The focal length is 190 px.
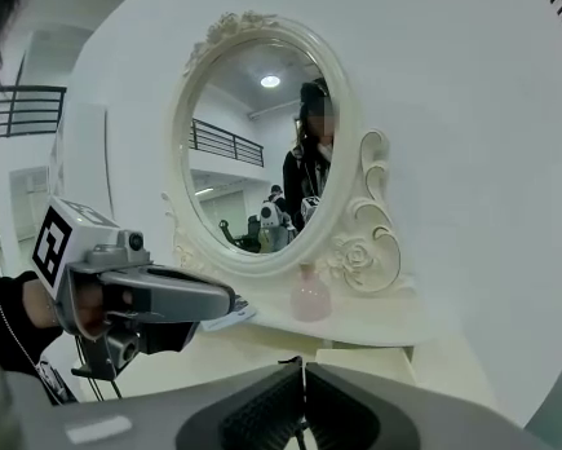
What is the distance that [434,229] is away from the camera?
0.300 meters

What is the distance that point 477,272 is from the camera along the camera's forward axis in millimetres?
265

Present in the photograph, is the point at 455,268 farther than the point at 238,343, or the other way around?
the point at 238,343

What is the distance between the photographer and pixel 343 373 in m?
0.074

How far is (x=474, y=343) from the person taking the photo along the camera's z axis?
0.257 meters

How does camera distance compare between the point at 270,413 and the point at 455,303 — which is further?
the point at 455,303

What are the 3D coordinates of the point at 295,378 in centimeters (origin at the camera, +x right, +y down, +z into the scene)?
(0.6, 7.9, 8.2)

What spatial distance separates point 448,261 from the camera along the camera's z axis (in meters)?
0.290

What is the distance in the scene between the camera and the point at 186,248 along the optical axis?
0.581m

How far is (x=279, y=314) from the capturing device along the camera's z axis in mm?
358

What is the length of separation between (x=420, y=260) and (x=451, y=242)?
0.230 ft

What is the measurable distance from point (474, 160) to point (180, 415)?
1.566ft

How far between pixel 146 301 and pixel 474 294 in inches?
20.28

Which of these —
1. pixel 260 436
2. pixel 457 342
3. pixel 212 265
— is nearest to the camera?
pixel 260 436

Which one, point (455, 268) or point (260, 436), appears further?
point (455, 268)

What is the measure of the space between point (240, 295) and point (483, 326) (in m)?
0.593

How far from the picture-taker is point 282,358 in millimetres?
337

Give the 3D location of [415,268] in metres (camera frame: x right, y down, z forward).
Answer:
(0.258, 0.075, 0.317)

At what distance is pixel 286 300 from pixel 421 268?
29.6 cm

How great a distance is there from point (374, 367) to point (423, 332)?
3.70 inches

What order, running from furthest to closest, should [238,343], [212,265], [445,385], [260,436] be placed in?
1. [212,265]
2. [238,343]
3. [445,385]
4. [260,436]

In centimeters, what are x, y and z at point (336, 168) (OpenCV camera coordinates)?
(10.1, -10.8, 36.0)

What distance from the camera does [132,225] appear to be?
2.735ft
